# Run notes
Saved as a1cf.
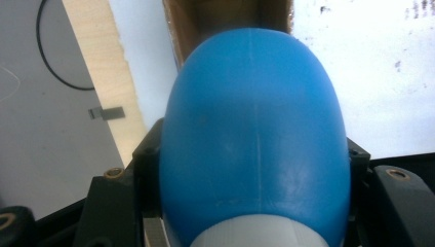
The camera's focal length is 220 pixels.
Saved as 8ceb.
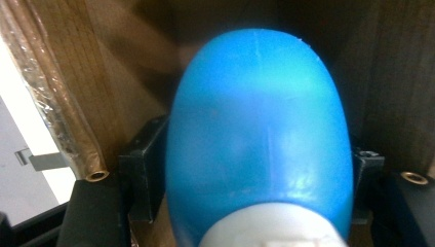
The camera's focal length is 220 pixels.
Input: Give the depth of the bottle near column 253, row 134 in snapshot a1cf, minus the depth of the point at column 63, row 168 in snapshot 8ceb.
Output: -202 millimetres
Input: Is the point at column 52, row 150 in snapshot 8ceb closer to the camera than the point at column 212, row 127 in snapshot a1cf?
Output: Nope
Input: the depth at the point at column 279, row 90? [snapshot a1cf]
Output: 67 millimetres
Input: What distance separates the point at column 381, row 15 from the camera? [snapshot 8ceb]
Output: 88 millimetres
